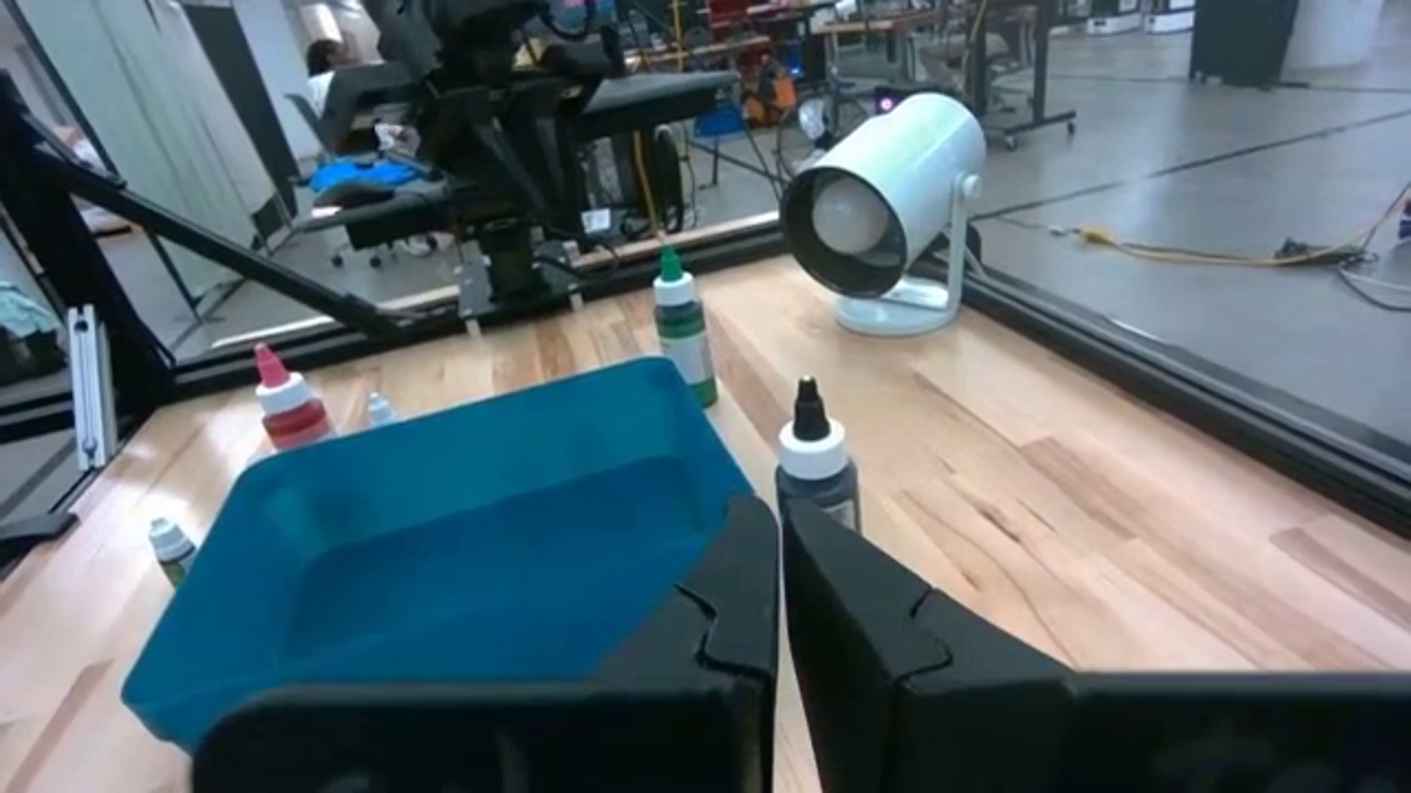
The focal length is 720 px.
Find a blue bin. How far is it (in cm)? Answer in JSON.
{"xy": [453, 547], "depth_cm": 42.2}
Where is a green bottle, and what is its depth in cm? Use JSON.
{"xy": [677, 305], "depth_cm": 48.8}
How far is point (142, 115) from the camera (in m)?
3.58
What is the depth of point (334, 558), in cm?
42.8
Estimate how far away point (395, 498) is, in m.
0.44
